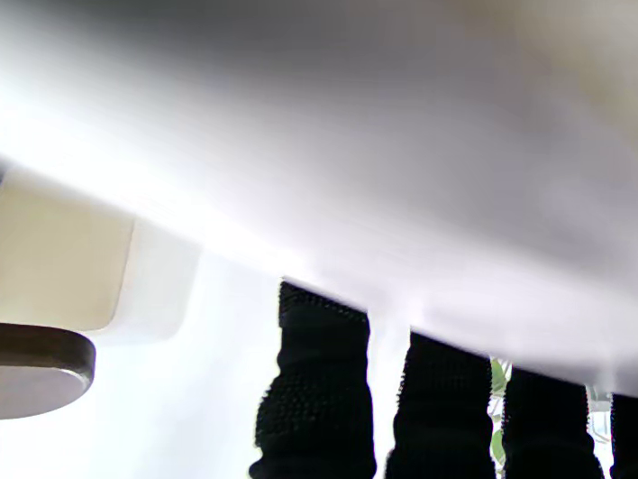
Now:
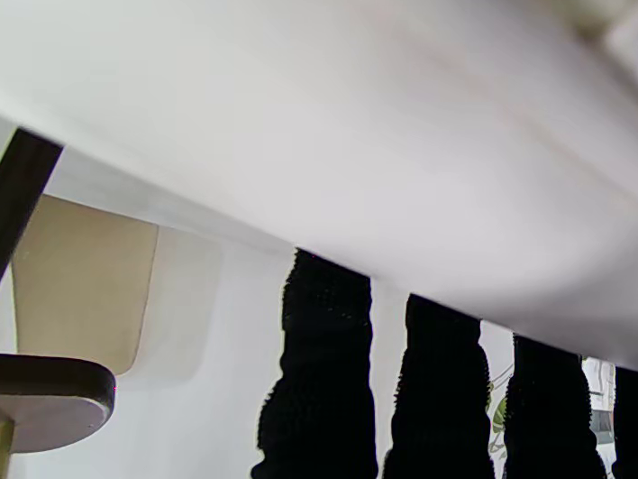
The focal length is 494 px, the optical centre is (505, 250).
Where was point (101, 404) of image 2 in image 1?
[80, 376]
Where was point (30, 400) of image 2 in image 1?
[4, 370]
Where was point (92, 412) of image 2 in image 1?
[70, 383]
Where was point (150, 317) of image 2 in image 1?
[132, 274]
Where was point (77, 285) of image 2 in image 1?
[54, 236]
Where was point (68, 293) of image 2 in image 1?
[44, 244]
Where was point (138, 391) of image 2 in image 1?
[117, 348]
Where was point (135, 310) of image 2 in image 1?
[116, 265]
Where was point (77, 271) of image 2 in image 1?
[54, 222]
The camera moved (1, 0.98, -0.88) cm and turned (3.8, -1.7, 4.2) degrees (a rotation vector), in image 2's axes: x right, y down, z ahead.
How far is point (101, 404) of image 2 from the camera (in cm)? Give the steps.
Match in image 1: (80, 376)
Lens distortion: too large to triangulate
Estimated depth ≈ 19.2 cm
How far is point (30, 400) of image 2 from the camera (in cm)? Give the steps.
Match in image 1: (4, 370)
Lens distortion: too large to triangulate
Estimated depth ≈ 17.4 cm
